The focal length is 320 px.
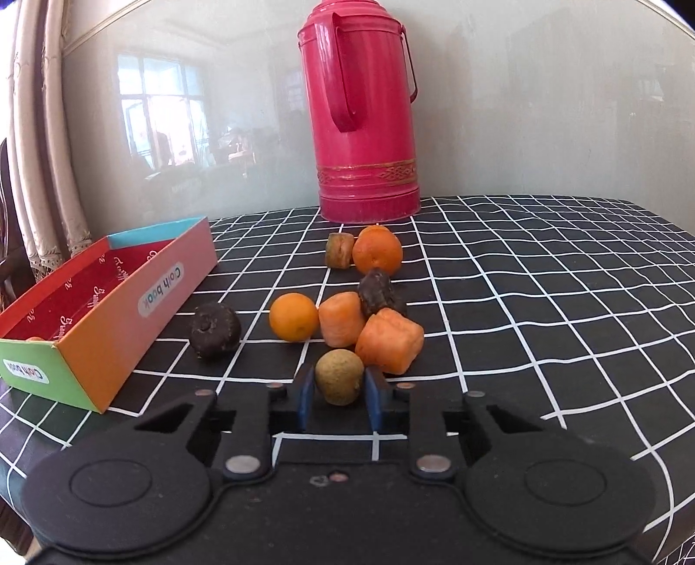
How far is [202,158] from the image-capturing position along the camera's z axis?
0.541 metres

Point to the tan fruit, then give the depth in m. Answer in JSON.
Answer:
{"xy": [339, 376], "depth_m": 0.131}

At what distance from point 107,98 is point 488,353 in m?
0.822

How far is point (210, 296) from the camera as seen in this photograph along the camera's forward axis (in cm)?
28.8

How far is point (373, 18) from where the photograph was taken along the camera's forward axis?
0.955 ft

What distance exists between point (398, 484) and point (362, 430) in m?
0.095

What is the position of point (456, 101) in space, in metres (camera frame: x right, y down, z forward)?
(0.201, -0.329, 0.453)

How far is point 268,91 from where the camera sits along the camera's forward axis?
0.476 metres

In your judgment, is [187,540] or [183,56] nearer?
[187,540]

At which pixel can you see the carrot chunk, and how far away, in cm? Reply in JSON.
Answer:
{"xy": [390, 341], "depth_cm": 16.1}

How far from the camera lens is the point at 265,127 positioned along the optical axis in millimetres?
508

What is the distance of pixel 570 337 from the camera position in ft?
0.565

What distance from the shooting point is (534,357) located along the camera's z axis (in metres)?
0.163

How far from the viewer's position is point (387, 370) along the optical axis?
16.4cm

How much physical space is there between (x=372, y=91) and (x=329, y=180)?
0.136m

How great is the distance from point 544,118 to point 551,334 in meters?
0.494

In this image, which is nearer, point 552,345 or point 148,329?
point 552,345

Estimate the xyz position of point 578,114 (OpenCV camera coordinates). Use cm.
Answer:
(46.0, -34.4, 41.7)
